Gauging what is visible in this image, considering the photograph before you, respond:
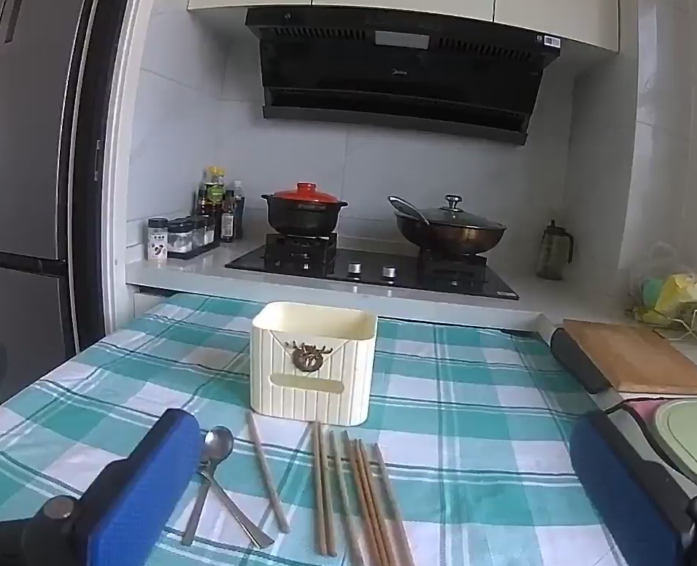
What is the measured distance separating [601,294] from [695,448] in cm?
78.1

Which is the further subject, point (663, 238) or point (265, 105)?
point (265, 105)

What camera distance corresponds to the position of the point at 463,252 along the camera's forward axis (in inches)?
46.13

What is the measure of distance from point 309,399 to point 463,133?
1.119 m

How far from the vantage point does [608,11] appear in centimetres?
95.4

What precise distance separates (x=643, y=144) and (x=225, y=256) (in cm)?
117.9

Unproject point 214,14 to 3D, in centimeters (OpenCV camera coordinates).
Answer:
(-42.1, -80.6, 113.7)

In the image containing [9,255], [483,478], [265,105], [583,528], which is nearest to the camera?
[583,528]

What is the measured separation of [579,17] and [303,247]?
104.3 centimetres

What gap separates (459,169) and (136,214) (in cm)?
104.0

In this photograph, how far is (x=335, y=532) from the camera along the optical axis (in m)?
0.381

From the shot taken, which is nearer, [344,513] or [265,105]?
[344,513]

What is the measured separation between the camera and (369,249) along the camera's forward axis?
5.133ft

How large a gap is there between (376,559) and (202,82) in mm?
1415

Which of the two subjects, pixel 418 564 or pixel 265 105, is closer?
pixel 418 564

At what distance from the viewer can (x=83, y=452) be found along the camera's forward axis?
43.2 centimetres

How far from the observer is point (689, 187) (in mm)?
907

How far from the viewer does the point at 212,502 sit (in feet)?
1.312

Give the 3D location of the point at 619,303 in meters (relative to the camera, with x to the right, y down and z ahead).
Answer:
(0.704, 0.055, 1.019)

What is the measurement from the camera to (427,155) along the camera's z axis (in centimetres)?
147.9

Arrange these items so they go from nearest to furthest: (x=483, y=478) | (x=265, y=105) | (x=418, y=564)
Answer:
(x=418, y=564), (x=483, y=478), (x=265, y=105)

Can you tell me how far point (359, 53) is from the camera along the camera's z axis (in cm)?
123.9

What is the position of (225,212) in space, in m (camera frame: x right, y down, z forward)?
(-0.420, -0.236, 1.471)
